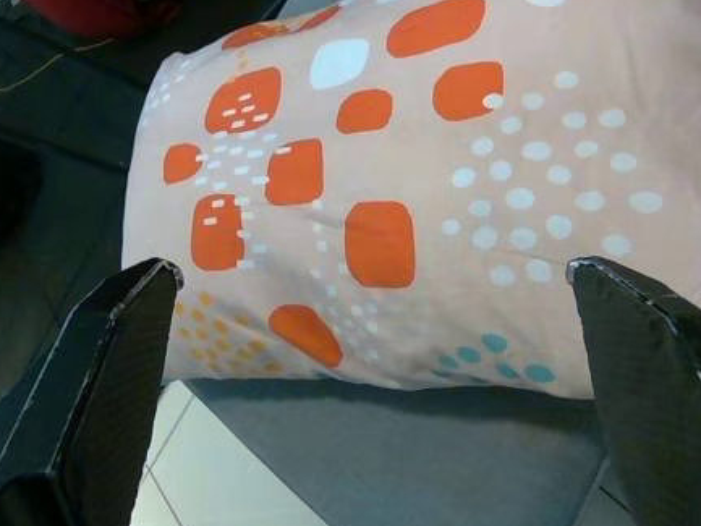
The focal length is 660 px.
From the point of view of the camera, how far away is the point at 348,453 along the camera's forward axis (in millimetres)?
654

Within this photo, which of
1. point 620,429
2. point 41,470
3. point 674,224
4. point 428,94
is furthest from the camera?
point 428,94

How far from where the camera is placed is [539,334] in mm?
424

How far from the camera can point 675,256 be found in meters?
0.372

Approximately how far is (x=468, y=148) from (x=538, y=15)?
104 millimetres

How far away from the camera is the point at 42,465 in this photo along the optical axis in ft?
0.224

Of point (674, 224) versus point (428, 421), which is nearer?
point (674, 224)

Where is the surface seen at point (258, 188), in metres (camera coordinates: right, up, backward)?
(-0.077, 0.063, -0.557)

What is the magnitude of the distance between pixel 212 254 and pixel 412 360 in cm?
20.6

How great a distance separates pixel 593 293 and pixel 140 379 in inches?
2.80

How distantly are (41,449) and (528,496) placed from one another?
54.1 centimetres

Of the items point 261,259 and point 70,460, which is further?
point 261,259

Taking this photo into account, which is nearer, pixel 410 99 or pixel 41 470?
pixel 41 470

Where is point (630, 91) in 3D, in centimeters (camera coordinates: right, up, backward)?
(17.1, 10.5, -40.6)

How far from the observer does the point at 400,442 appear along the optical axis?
24.37 inches

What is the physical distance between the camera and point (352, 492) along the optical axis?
650mm

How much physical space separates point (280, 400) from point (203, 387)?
0.129 metres

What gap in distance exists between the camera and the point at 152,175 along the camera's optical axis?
67.8 cm

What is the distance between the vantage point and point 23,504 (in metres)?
0.069

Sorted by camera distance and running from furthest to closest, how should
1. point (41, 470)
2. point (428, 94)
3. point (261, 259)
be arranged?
1. point (261, 259)
2. point (428, 94)
3. point (41, 470)

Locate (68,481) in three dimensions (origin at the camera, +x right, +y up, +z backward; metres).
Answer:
(-0.029, -0.023, -0.071)

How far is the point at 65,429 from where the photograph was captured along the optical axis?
0.234ft

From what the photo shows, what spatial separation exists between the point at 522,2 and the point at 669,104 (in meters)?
0.129
